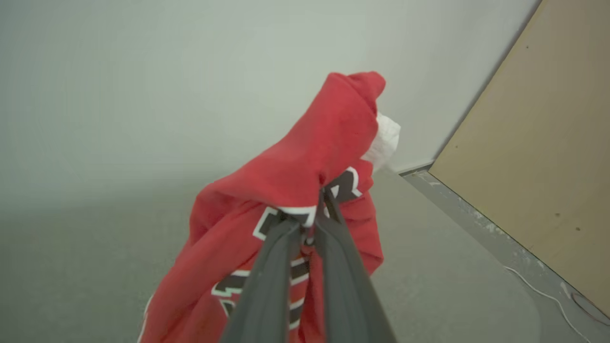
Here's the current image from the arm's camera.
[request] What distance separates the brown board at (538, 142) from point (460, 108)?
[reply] About 35.4 centimeters.
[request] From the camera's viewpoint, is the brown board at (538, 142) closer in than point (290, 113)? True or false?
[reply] false
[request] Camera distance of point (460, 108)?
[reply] Its depth is about 114.2 centimeters.
